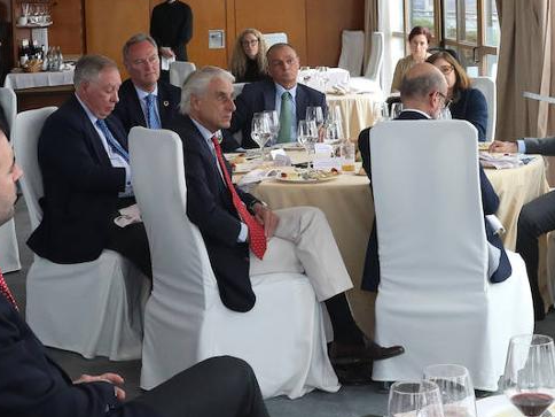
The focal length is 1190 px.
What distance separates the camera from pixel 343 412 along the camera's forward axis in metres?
4.73

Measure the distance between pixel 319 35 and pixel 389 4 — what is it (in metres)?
1.80

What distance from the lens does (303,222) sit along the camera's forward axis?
16.7 feet

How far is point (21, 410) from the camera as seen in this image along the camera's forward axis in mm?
2508

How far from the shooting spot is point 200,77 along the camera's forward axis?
491 cm

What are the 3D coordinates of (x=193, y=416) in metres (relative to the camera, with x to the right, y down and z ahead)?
(-0.20, 0.49, 2.83)

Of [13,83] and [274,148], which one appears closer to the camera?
[274,148]

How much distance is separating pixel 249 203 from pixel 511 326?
123 centimetres

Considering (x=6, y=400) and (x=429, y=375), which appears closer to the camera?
(x=429, y=375)

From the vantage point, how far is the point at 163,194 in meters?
4.63

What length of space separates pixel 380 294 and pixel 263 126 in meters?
1.96

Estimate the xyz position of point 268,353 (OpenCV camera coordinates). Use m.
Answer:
(-0.04, 0.59, 4.88)

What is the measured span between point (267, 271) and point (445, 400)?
3250mm

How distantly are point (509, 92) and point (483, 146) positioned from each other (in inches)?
171

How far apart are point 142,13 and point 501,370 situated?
49.7ft

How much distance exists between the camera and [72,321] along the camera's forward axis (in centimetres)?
561

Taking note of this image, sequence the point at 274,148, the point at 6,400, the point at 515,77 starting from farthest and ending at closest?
the point at 515,77 → the point at 274,148 → the point at 6,400

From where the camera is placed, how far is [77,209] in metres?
5.52

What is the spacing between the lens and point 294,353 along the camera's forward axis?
16.2ft

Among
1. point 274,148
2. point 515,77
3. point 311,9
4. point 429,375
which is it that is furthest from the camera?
point 311,9

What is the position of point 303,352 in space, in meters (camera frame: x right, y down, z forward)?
(0.10, 0.59, 4.93)

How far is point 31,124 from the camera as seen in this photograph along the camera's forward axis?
19.0 feet
